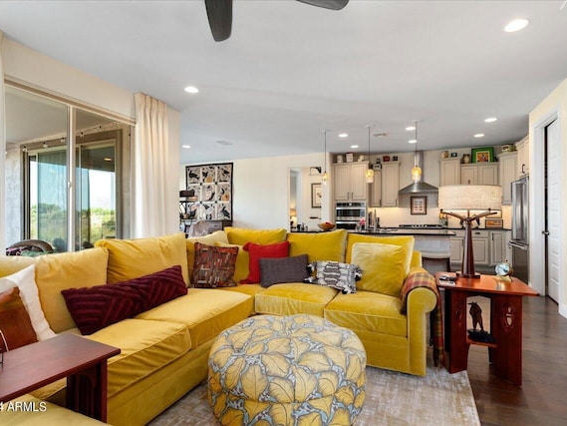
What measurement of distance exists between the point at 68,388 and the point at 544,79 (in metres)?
4.71

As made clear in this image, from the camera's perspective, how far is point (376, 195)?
718 centimetres

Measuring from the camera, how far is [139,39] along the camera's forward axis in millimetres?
2582

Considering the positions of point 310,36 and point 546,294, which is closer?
point 310,36

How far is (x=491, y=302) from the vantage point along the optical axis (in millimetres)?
2097

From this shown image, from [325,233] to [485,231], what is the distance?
4625 millimetres

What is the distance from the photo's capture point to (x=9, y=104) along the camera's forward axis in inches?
111

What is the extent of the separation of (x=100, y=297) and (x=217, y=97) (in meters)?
2.79

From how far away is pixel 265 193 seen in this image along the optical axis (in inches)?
310

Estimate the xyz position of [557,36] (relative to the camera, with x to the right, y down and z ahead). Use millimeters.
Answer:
(2225, -1431, 2378)

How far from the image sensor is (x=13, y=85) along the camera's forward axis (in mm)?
2767

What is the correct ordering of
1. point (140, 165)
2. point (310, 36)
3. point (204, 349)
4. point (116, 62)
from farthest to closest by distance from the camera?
1. point (140, 165)
2. point (116, 62)
3. point (310, 36)
4. point (204, 349)

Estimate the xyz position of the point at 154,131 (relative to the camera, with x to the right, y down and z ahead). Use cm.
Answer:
(-168, -107, 403)

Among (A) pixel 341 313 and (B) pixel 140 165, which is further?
(B) pixel 140 165

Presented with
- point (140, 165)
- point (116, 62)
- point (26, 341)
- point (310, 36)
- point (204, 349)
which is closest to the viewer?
point (26, 341)

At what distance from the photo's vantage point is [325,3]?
5.42 feet

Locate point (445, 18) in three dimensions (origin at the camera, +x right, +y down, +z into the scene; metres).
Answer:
(1.20, -1.43, 2.19)

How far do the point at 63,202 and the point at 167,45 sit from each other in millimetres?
1974

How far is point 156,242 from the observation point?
2.55 meters

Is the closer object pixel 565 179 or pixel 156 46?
pixel 156 46

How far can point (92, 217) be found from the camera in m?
3.62

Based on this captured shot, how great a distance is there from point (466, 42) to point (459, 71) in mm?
589

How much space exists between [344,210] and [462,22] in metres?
5.16
